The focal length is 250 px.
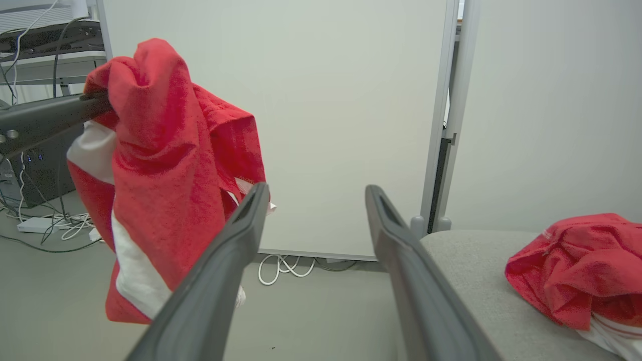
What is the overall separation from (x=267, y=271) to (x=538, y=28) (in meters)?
1.050

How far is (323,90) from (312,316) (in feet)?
2.120

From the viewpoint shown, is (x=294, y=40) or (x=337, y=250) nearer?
(x=294, y=40)

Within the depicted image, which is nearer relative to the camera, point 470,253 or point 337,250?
point 470,253

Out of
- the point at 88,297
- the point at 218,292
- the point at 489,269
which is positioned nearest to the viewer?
the point at 218,292

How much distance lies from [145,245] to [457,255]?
0.438 metres

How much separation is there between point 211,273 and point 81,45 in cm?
124.6

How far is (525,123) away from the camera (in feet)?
2.063

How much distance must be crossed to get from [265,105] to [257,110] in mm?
28

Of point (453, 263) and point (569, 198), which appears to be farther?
point (569, 198)

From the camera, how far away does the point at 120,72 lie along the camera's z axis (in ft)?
0.399

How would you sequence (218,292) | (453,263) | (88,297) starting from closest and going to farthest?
(218,292), (453,263), (88,297)

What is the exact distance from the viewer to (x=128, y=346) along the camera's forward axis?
0.603 m

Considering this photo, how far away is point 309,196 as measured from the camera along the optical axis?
79.1 cm

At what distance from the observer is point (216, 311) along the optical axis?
0.062m

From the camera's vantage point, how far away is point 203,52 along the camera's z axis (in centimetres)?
68.7

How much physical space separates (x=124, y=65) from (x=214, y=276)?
0.424 ft

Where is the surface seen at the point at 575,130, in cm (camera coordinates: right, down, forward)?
(68.2, -12.9, 61.4)

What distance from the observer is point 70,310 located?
0.716 m

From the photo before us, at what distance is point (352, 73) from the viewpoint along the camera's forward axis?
25.70 inches

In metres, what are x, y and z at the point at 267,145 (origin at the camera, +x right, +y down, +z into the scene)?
(-0.158, -0.103, 0.750)

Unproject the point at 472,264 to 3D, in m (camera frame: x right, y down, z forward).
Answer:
(0.243, 0.135, 0.379)

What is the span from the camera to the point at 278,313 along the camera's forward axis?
716 mm
